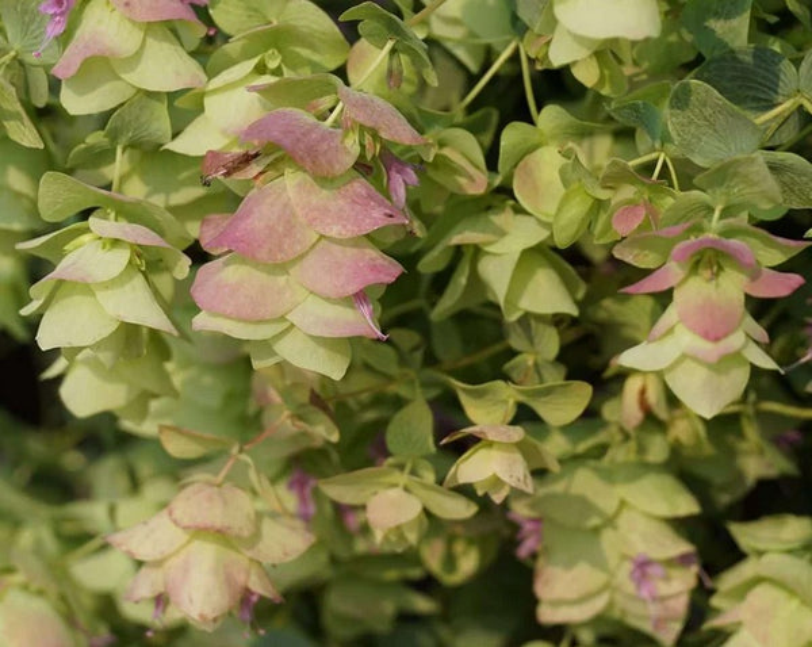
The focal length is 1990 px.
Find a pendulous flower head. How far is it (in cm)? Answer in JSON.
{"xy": [210, 554], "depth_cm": 37.8}
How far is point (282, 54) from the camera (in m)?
0.365
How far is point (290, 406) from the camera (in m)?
0.396
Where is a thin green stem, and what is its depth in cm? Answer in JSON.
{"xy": [431, 368], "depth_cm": 41.1}
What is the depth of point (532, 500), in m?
0.419
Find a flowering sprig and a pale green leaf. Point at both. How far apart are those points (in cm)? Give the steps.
Flowering sprig: at (708, 307), depth ≈ 33.0 cm
Pale green leaf: at (709, 125), depth ≈ 33.8 cm
Offset in the image plane ≈ 3.1 cm
Depth offset = 33.8 − 33.0 = 0.8 cm
Straight-line distance = √(offset in the image plane² + depth offset²) = √(3.1² + 0.8²) = 3.2 cm
